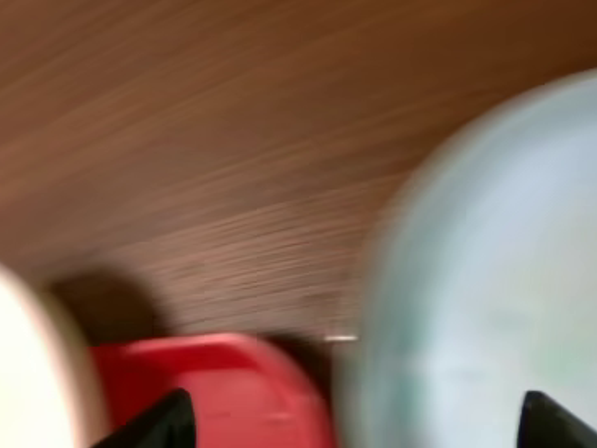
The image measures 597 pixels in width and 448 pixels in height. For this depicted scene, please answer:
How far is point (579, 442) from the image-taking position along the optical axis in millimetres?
68

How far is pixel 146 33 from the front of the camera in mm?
300

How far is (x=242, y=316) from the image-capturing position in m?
0.23

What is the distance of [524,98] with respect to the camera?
0.18m

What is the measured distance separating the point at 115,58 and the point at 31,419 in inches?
7.77

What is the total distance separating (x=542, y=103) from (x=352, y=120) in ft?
0.26

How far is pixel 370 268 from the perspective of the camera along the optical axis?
203 millimetres

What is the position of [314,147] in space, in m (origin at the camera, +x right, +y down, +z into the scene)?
(0.008, -0.032, 0.226)

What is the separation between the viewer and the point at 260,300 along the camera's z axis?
0.23 m

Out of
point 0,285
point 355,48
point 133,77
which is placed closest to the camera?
point 355,48

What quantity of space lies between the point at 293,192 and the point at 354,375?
0.08 meters

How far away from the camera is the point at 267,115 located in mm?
243

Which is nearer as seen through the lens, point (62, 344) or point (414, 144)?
point (414, 144)

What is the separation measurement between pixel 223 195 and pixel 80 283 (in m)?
0.10

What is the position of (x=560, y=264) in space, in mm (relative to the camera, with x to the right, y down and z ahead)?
(82, 13, 158)

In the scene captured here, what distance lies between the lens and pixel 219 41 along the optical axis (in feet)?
0.88

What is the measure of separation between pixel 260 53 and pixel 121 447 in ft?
0.69

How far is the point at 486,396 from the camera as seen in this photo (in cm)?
16.5

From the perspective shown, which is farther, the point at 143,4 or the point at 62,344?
the point at 143,4

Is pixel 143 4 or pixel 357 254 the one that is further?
pixel 143 4

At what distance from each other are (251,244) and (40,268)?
0.15 metres

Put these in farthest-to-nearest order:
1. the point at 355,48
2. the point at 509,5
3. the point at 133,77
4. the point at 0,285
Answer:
the point at 133,77
the point at 0,285
the point at 355,48
the point at 509,5

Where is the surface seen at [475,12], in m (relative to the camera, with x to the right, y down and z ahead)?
(0.068, -0.081, 0.195)
